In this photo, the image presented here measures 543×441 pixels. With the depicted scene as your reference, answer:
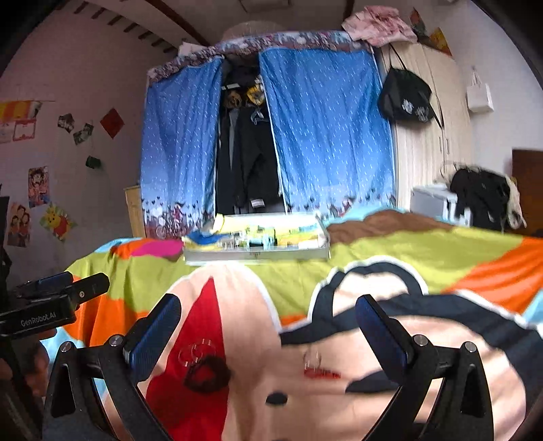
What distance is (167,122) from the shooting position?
44.19 inches

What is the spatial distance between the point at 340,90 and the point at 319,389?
50.20 inches

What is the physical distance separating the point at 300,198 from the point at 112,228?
2254mm

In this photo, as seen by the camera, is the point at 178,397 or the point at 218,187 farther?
the point at 218,187

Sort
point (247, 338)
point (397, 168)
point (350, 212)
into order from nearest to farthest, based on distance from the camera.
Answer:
point (247, 338) < point (350, 212) < point (397, 168)

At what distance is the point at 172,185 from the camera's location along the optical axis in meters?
1.252

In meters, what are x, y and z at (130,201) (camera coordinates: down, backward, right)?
(-0.309, -1.548, -1.225)

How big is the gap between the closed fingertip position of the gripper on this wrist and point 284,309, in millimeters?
252

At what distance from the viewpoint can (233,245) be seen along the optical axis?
485 millimetres

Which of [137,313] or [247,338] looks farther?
[137,313]

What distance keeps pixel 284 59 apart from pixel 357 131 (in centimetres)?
60.1

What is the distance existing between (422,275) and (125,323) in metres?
0.632

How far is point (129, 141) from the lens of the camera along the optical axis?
2109mm

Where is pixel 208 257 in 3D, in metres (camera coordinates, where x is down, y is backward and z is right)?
(0.050, -0.471, -0.138)

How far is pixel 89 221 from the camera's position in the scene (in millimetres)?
1663

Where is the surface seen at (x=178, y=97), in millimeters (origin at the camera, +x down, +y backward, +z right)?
(-906, -1048, -587)

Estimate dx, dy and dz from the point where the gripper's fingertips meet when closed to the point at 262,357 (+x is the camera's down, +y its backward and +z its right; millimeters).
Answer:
(162, -174, -11)

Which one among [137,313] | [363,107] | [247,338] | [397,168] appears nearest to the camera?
[247,338]

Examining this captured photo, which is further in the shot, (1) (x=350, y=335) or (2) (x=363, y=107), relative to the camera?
(2) (x=363, y=107)

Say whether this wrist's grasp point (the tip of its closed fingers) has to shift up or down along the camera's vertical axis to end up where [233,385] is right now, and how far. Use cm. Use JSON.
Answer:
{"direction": "down", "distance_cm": 18.7}

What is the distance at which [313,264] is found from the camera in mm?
447

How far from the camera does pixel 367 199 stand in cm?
100.6

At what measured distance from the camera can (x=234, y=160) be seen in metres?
1.137

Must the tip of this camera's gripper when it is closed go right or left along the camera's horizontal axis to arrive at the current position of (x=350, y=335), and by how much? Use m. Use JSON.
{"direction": "right", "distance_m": 0.134}

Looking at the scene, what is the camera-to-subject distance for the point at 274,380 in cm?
24.3

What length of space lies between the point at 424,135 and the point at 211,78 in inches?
53.00

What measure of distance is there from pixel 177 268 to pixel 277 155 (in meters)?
0.838
